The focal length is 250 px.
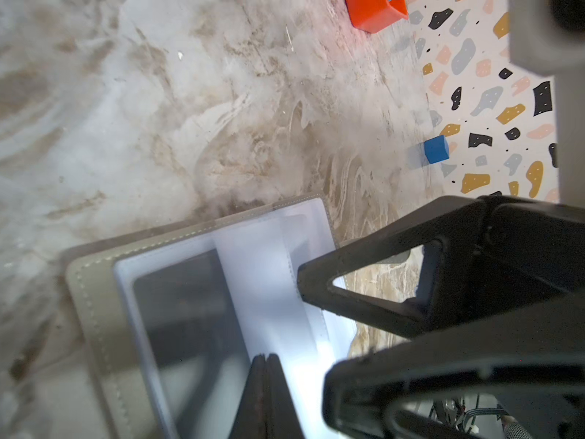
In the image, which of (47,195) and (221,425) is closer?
(47,195)

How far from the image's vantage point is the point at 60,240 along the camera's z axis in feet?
0.238

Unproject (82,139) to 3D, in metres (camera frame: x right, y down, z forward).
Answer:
(-0.076, -0.027, 0.082)

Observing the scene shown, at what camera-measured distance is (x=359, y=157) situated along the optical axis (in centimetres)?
26.3

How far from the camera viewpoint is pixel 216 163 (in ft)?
0.412

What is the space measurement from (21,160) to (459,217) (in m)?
0.157

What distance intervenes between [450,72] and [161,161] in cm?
70.9

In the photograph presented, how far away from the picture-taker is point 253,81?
159 mm

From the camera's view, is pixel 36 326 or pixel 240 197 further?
pixel 240 197

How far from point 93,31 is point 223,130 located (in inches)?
2.45

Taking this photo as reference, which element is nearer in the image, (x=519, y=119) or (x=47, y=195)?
(x=47, y=195)

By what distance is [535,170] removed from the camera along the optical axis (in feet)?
1.833

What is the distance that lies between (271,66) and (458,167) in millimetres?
597

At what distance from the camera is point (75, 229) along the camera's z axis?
0.250ft

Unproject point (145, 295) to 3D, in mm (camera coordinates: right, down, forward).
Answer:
(-57, 28, 89)

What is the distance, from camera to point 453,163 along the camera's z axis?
62.8 cm

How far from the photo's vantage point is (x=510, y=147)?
0.574 metres
